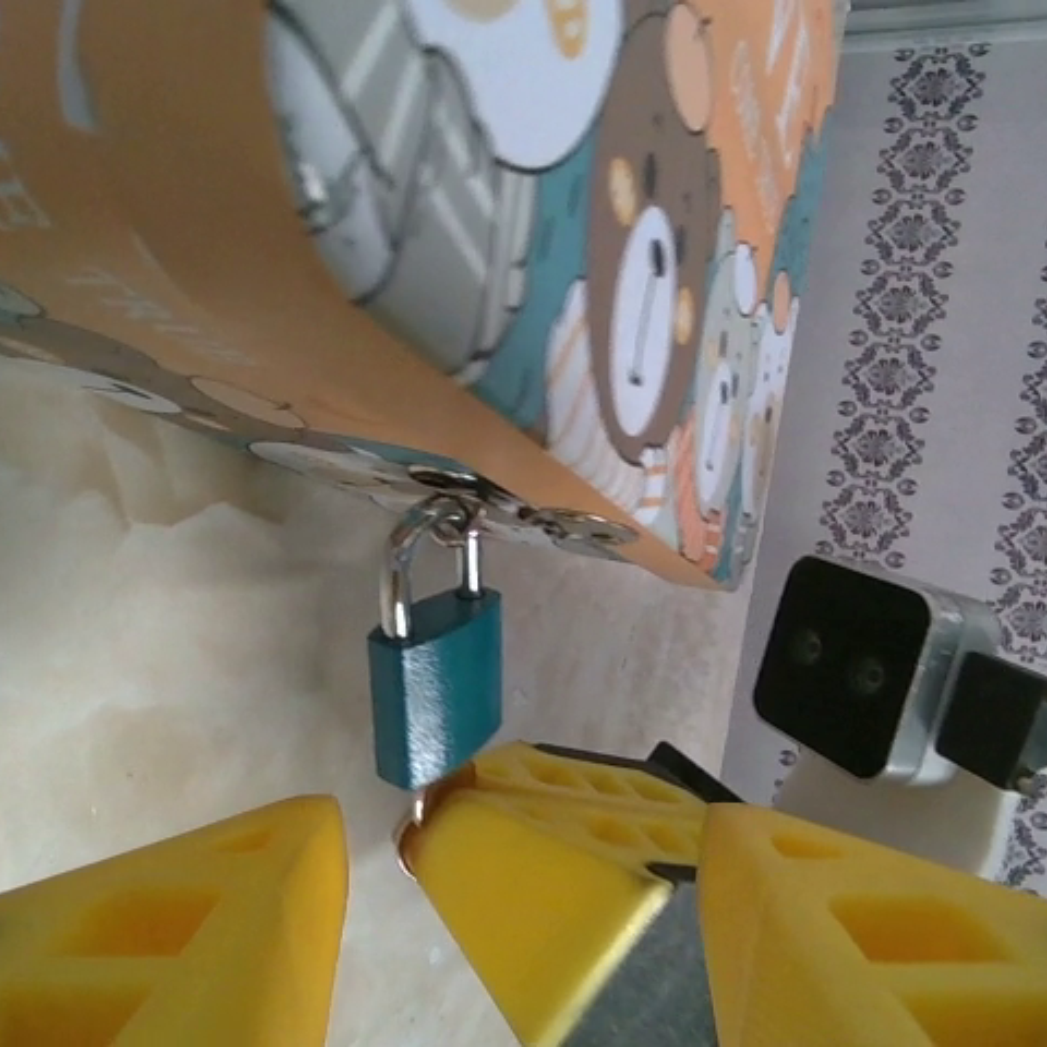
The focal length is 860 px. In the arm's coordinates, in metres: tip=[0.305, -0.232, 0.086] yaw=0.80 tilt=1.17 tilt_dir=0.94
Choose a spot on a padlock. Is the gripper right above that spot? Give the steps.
Padlock: at (435, 648)
Going straight down, the gripper lands at: (57, 704)
Error right in the image: about 0.029 m
Error up in the image: about 0.005 m
Image right, in the arm's axes = (cos(yaw), sin(yaw)) = (cos(0.80), sin(0.80)) = (0.697, 0.717)
Image up, in the arm's axes = (-sin(yaw), cos(yaw)) = (-0.717, 0.697)
Move = error right * image right + error up * image up = 0.029 * (0.697, 0.717) + 0.005 * (-0.717, 0.697) = (0.017, 0.024) m
Target = tip + move = (0.305, -0.232) + (0.017, 0.024) = (0.322, -0.208) m
Distance to move = sqrt(0.017^2 + 0.024^2) = 0.029 m
Lined up (within 0.02 m)? 0.029 >= 0.02, so no
